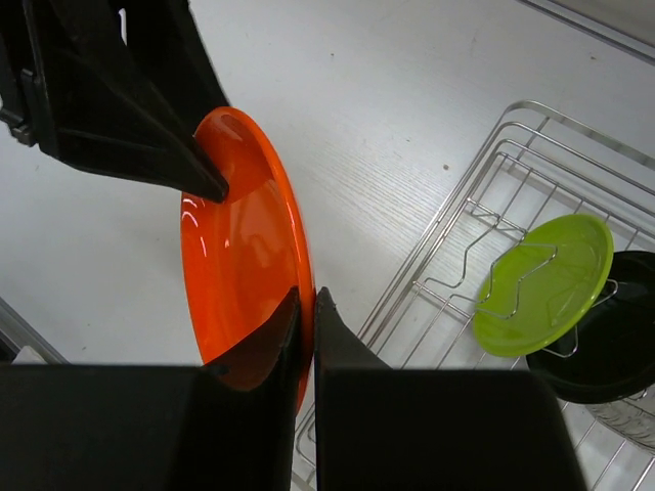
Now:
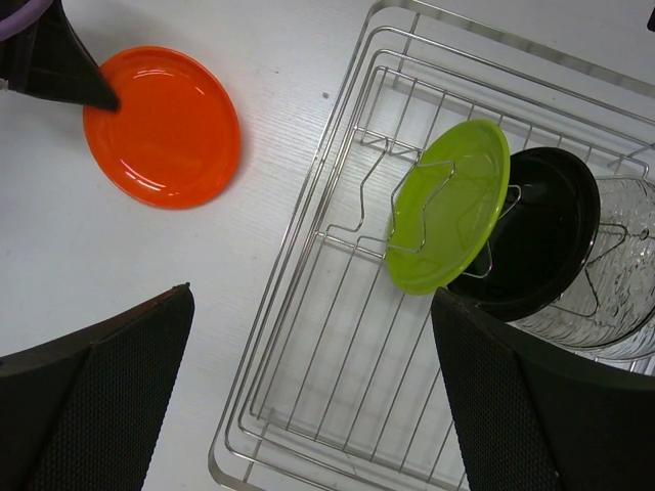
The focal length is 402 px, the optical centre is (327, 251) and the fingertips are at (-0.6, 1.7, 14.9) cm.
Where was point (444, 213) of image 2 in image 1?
[538, 290]
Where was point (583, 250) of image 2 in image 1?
out of view
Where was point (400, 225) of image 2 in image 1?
[494, 292]
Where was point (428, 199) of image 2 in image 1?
[525, 275]
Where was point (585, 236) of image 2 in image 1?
out of view
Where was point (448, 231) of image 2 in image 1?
[538, 308]
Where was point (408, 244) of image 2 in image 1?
[498, 311]
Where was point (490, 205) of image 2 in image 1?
[584, 293]
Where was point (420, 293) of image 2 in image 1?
[500, 355]
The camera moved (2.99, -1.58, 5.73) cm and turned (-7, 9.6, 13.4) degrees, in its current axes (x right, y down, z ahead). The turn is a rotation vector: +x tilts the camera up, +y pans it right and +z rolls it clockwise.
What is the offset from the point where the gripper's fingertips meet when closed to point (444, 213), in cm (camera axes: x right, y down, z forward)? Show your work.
Match in image 1: (538, 290)
Lens distortion: small, but the parallax is too slight for a reliable depth
Estimated depth ≈ 32.0 cm
Right of the camera = (x - centre x) × depth / focal length = (444 - 327) × 32.0 / 402 = 9.3 cm
Down from the camera = (y - centre y) × depth / focal length = (213 - 251) × 32.0 / 402 = -3.0 cm
From the fingertips = (right, down, depth) - fingertips = (9.3, -3.0, 32.0) - (-0.6, 1.7, 14.9) = (9.9, -4.7, 17.1) cm
Would closing now pinch that exact spot? no
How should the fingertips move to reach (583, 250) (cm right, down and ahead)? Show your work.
Match in image 1: out of view, so can't triangulate
Estimated depth ≈ 26.7 cm
Right of the camera ≈ 17.2 cm
Down from the camera ≈ -0.1 cm
From the fingertips = (right, down, depth) - fingertips = (17.2, -0.1, 26.7) - (-0.6, 1.7, 14.9) = (17.8, -1.8, 11.8) cm
Would closing now pinch that exact spot? no
